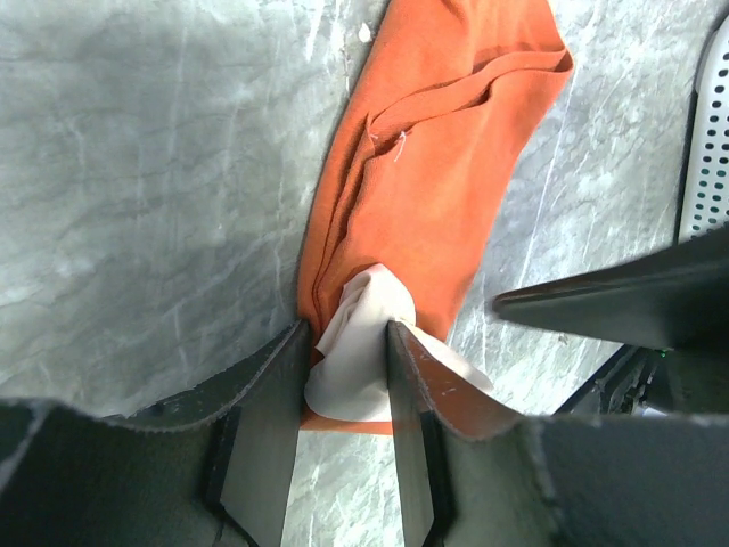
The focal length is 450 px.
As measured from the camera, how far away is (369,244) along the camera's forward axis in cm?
15.1

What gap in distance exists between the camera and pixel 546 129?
0.222 m

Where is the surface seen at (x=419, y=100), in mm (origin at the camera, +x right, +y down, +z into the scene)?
(19, -58, 146)

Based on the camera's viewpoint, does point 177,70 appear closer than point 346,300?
Yes

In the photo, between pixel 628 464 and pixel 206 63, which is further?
pixel 206 63

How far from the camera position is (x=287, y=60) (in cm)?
12.4

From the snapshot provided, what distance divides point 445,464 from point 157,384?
0.330ft

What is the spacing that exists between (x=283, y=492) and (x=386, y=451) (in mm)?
100

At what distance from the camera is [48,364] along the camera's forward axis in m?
0.105

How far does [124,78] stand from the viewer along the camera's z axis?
10.0 cm

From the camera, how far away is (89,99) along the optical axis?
9.6 centimetres

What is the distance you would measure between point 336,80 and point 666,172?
0.342 metres

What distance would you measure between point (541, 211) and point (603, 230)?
9.5cm

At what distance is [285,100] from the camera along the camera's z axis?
0.416 feet

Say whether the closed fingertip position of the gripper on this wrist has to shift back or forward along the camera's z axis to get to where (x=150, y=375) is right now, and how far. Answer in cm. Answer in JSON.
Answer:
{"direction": "back", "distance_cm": 2.7}

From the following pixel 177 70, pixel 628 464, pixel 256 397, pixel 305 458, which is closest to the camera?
pixel 628 464

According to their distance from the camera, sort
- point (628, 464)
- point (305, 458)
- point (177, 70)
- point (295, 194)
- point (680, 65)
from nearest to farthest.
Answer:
point (628, 464), point (177, 70), point (295, 194), point (305, 458), point (680, 65)

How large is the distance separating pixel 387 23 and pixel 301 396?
119mm

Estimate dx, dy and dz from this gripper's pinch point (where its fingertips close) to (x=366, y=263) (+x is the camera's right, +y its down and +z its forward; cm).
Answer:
(0.7, -2.2, 0.4)

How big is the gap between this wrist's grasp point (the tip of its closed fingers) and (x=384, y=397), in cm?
2.7

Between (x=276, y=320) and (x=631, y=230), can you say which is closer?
(x=276, y=320)

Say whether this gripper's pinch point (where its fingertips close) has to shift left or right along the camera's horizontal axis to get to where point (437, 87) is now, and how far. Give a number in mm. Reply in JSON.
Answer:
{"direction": "right", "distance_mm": 31}

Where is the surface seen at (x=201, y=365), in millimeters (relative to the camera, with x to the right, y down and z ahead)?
(-48, 26, 132)

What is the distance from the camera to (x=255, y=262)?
0.134 meters

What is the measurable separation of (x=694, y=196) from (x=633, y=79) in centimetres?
17.3

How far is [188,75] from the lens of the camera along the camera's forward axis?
0.355ft

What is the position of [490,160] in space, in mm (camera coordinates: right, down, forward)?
(52, -47, 180)
